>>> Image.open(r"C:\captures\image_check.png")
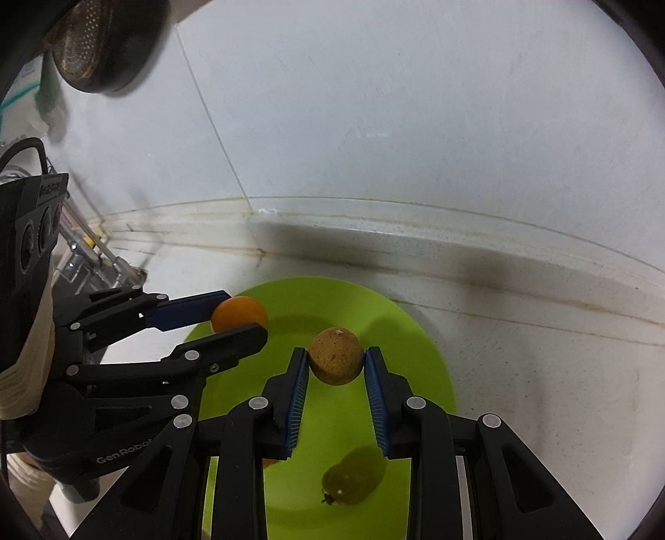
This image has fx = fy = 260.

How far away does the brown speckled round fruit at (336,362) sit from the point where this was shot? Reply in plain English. 105 millimetres.
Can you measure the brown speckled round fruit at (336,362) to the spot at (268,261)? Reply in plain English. That's roughly 177 millimetres.
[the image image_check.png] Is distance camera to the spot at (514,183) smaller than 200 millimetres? yes
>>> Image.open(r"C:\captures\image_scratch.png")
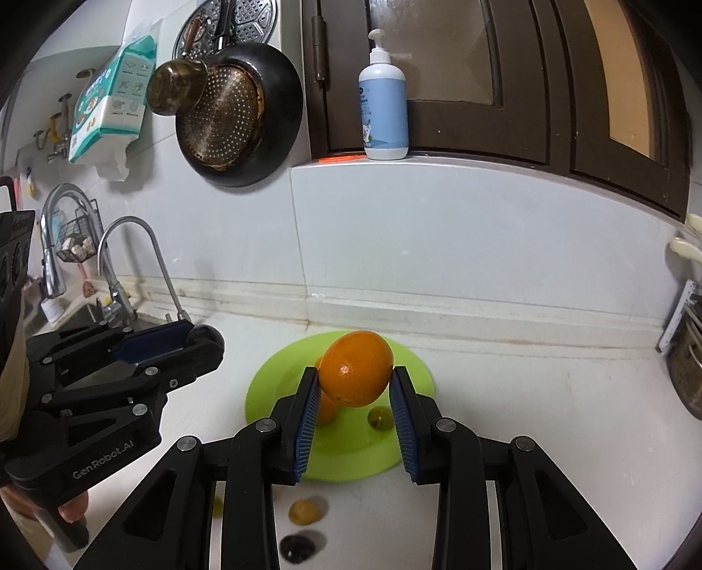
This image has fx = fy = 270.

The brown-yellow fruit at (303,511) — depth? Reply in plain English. That's 175 millimetres.
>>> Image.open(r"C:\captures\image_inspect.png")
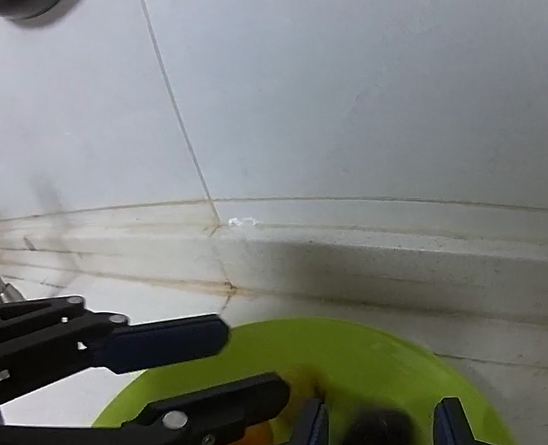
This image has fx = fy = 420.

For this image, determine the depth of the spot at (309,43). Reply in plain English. Roughly 181 millimetres.
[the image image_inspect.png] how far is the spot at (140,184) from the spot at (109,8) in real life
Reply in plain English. 128 millimetres
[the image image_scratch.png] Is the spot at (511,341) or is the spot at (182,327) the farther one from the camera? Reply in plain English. Probably the spot at (511,341).
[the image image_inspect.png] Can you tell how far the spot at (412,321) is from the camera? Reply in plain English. The spot at (412,321) sits about 215 millimetres away.
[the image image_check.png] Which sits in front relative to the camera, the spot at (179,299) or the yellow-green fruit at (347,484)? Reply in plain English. It looks like the yellow-green fruit at (347,484) is nearer.
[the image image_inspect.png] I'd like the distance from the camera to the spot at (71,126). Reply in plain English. The depth is 300 millimetres.
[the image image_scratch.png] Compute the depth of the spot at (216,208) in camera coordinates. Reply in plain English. Maybe 388 millimetres.
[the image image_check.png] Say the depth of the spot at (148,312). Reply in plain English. 122 millimetres.
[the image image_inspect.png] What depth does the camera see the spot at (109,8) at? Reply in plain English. The spot at (109,8) sits about 219 millimetres away.
